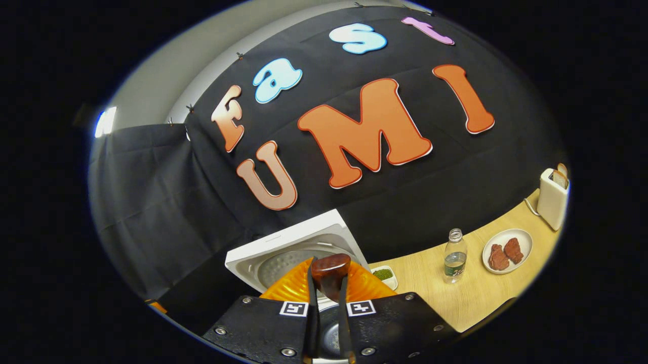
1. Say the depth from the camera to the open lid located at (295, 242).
8.1 inches
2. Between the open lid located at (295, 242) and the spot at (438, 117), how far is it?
21.2 inches
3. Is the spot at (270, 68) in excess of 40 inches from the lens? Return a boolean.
False
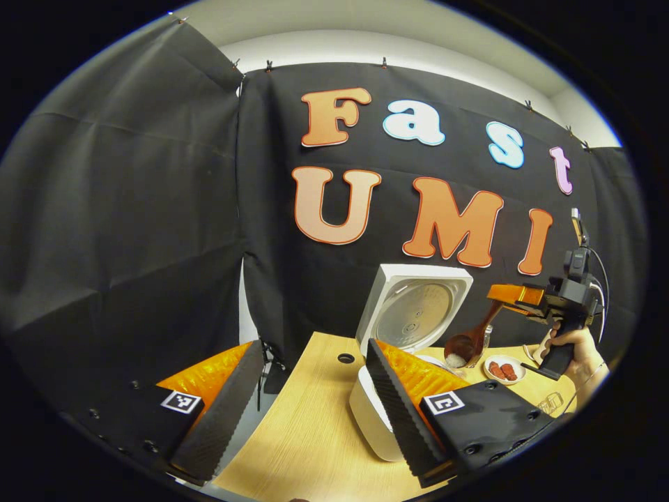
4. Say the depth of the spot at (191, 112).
19.0 inches
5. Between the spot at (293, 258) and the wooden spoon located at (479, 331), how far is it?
29.6 inches
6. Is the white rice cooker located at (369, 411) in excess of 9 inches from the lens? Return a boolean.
True
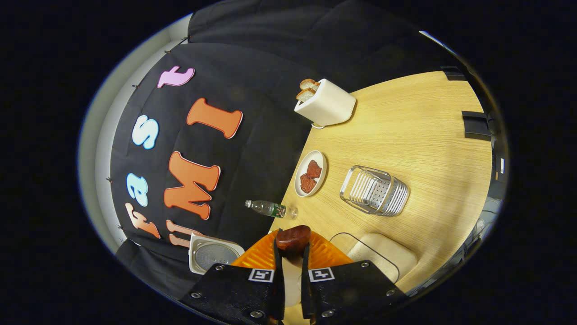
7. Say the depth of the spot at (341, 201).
15.1 inches
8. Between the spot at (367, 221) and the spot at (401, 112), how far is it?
12.2 inches
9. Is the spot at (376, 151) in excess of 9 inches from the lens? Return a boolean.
True
